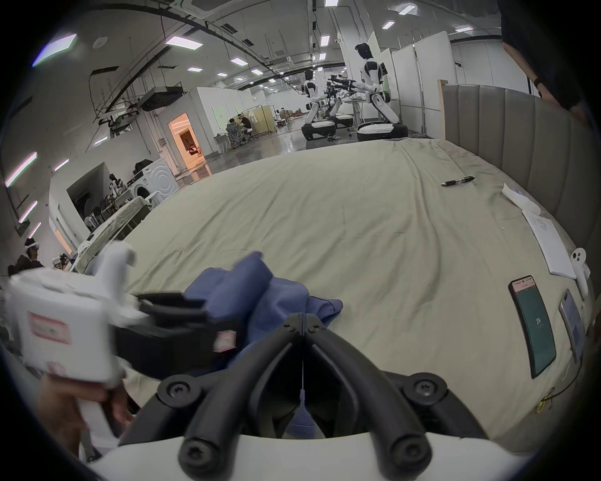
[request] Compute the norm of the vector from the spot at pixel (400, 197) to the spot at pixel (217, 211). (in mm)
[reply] 544 millimeters
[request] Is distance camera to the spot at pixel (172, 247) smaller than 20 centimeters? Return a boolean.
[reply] false
